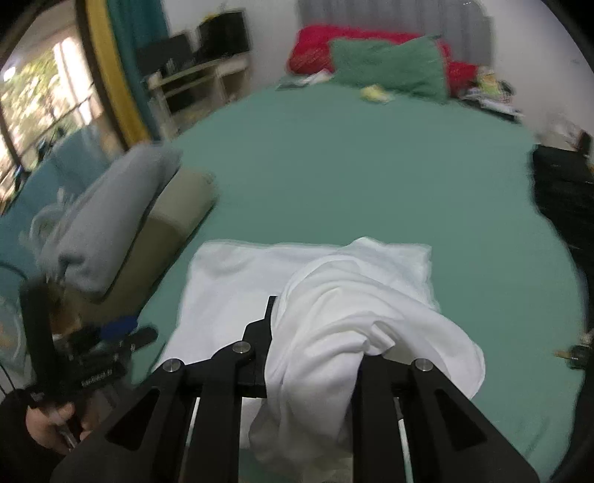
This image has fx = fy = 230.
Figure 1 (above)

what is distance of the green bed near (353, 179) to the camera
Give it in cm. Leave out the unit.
39.2

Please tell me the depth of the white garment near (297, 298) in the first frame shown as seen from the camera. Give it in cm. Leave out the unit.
9.5

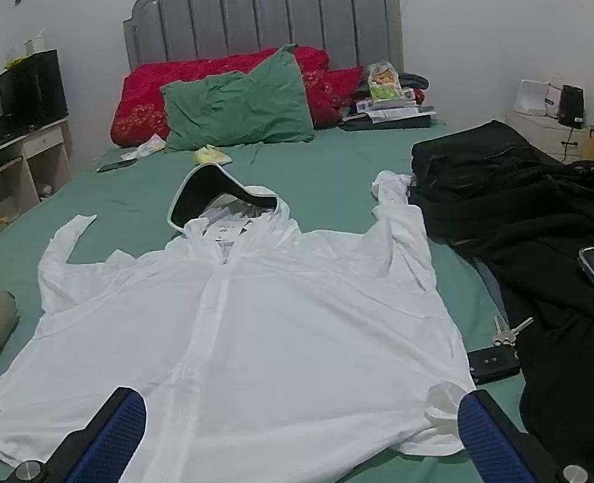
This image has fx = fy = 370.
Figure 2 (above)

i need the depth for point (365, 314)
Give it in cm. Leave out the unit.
39.2

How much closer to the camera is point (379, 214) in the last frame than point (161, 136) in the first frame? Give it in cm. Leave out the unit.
58.6

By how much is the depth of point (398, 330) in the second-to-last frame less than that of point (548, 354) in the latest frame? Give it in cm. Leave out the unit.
20.4

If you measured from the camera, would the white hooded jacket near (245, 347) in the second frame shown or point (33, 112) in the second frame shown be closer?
white hooded jacket near (245, 347) in the second frame shown

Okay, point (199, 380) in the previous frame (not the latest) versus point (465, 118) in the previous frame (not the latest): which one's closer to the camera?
point (199, 380) in the previous frame (not the latest)

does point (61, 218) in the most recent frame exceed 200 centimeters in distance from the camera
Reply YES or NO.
NO

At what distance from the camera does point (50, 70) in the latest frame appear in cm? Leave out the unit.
154.9

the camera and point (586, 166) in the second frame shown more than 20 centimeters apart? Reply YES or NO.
YES

